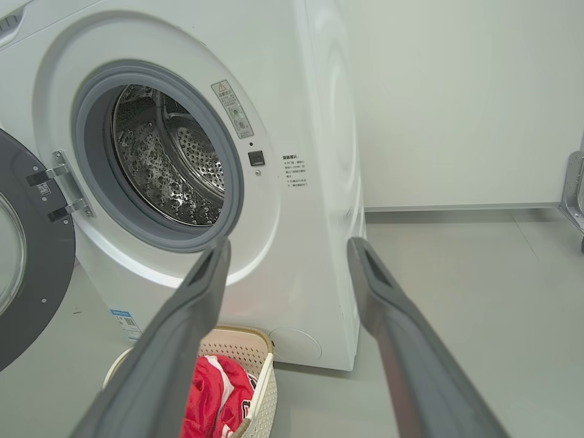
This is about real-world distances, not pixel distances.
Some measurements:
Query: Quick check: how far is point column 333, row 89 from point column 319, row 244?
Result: 255 mm
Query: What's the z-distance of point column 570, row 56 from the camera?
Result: 755 mm
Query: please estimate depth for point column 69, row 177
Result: 539 mm
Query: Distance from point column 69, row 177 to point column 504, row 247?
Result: 1095 mm
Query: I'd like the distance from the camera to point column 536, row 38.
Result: 758 mm
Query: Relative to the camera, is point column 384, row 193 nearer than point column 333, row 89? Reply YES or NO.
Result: NO
